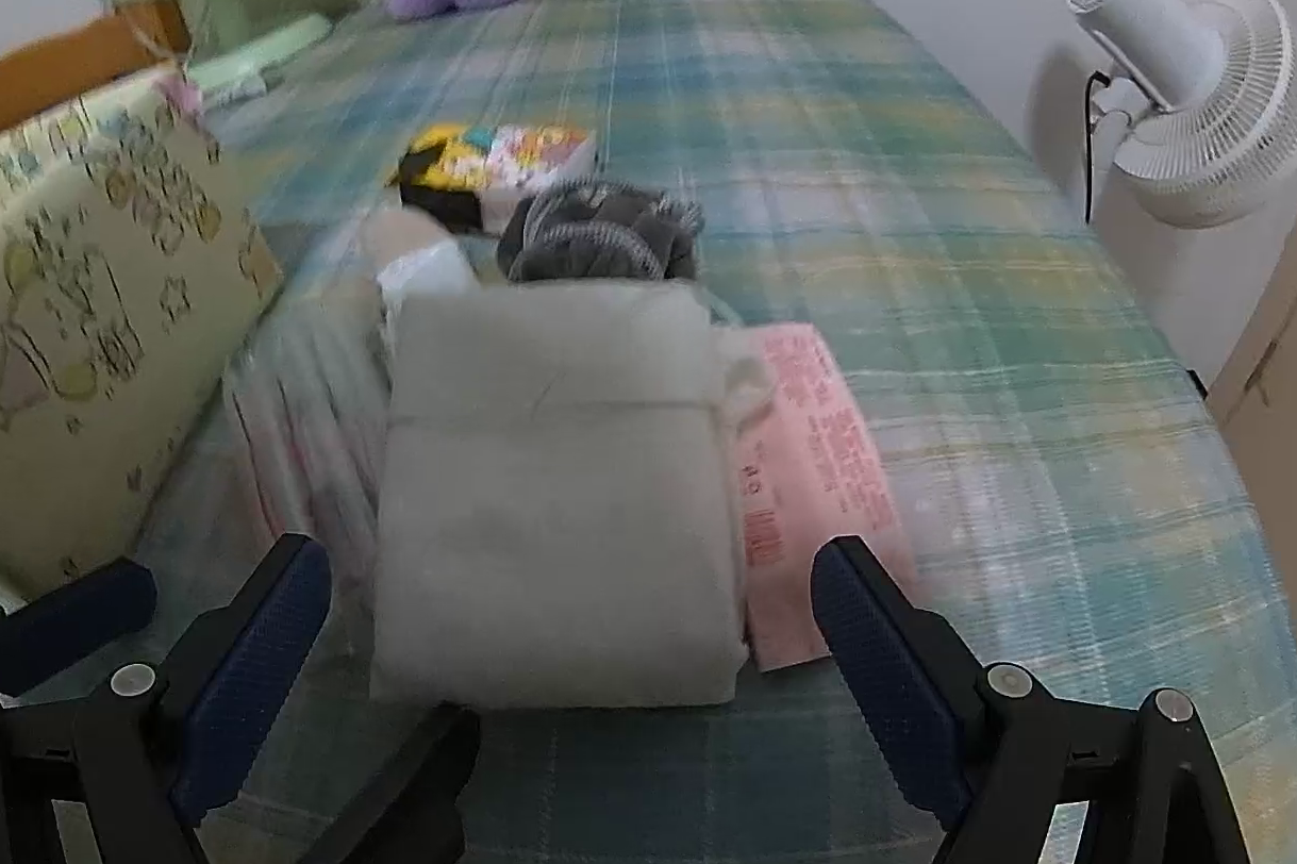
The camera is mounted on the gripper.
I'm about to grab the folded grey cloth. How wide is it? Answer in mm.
71 millimetres.

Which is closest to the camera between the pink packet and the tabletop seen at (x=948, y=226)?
The pink packet.

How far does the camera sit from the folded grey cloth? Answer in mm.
120 millimetres.

